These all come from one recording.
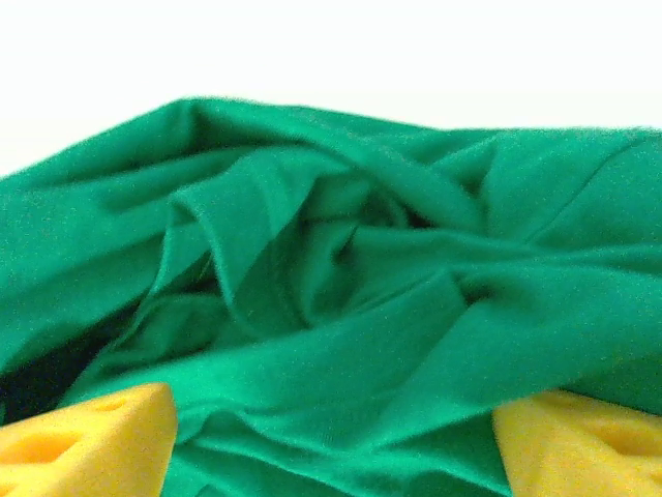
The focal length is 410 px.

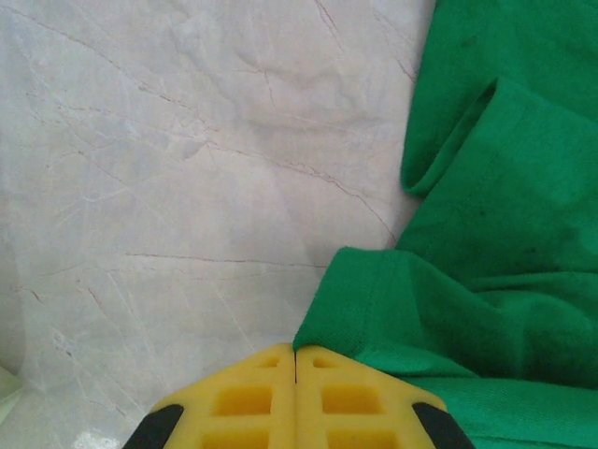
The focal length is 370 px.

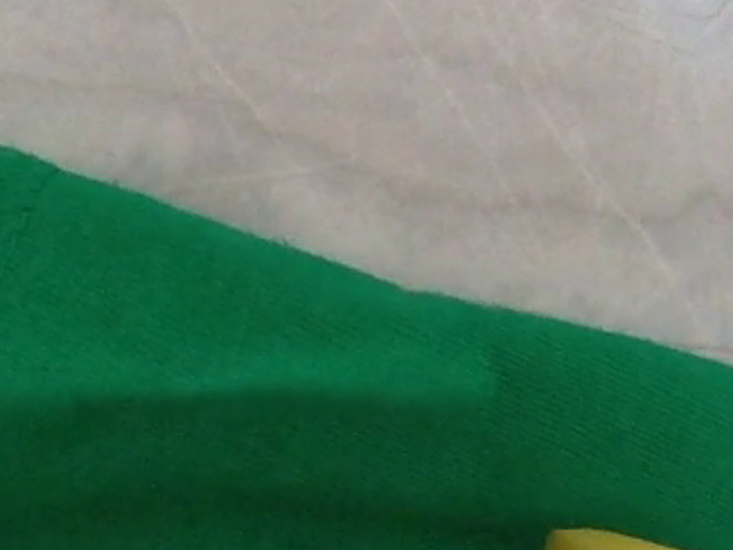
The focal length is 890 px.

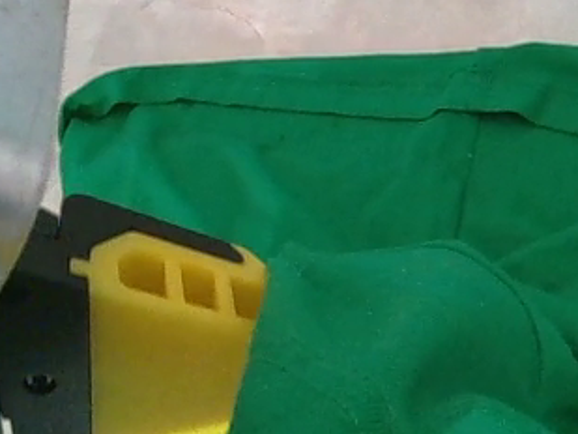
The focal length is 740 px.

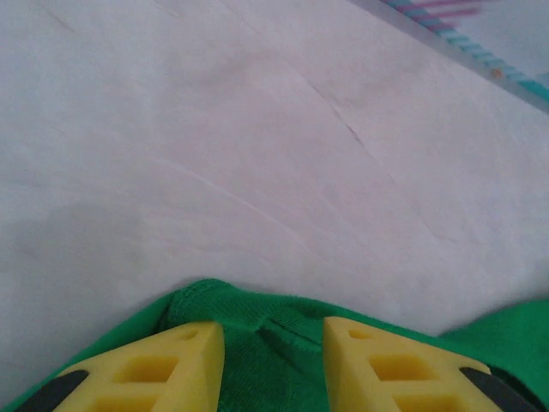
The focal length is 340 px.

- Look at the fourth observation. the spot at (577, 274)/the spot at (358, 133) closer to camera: The spot at (577, 274)
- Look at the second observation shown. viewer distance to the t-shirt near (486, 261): 16.7 cm
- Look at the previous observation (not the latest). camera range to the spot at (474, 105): 35.1 cm
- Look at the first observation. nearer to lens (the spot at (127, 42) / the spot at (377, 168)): The spot at (377, 168)
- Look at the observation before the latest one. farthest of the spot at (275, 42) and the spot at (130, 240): The spot at (275, 42)
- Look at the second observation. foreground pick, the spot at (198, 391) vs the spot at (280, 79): The spot at (198, 391)
